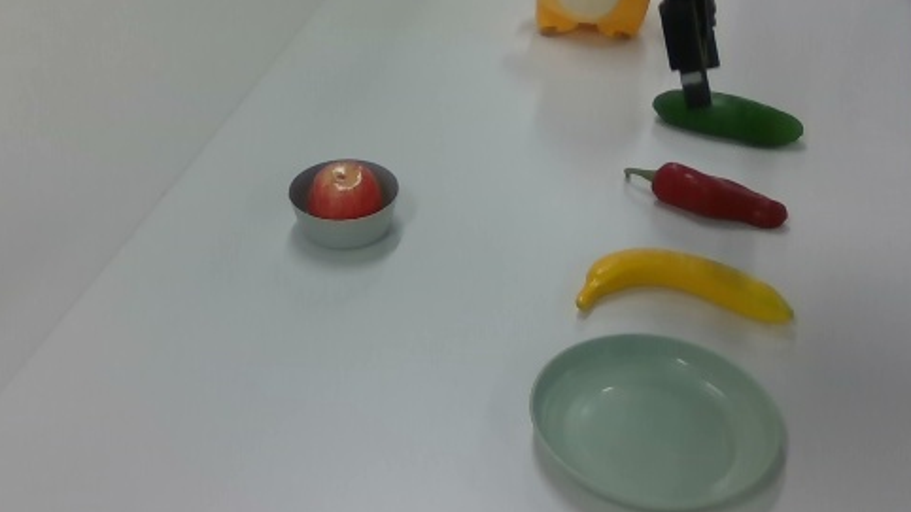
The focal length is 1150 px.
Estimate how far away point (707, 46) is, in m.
1.087
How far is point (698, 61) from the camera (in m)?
0.978
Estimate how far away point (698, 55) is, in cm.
97.6
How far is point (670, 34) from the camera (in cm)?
97.9
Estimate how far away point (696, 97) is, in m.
1.014
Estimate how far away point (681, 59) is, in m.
0.986
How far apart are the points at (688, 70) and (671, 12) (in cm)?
5.9
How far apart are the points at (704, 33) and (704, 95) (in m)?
0.054
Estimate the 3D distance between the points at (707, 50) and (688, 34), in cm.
12.8
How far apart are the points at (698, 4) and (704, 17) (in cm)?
1.4
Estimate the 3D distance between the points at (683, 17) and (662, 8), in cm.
1.9
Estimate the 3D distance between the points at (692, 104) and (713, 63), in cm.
9.3
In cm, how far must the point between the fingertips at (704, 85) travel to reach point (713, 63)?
4.4
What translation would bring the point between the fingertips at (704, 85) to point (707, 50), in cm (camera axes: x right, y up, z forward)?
1.2, 3.7, 2.6
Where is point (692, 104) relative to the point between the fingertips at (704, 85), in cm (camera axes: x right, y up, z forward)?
-2.3, -2.2, -3.8
